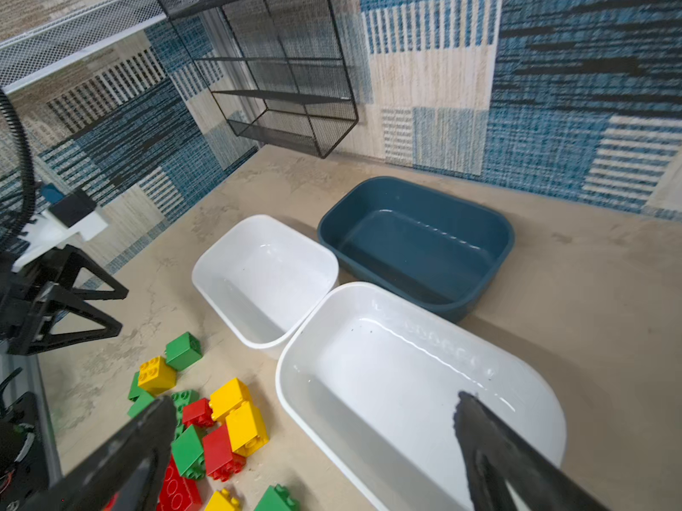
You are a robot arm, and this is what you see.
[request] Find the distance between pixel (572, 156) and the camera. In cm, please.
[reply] 43.7 centimetres
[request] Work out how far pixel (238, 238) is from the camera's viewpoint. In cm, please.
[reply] 51.6 centimetres
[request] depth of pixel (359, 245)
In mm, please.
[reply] 488 millimetres
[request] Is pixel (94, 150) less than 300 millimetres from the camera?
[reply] no
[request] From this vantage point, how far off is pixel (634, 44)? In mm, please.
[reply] 332 millimetres
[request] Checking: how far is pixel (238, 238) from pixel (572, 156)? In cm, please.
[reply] 53.3 centimetres
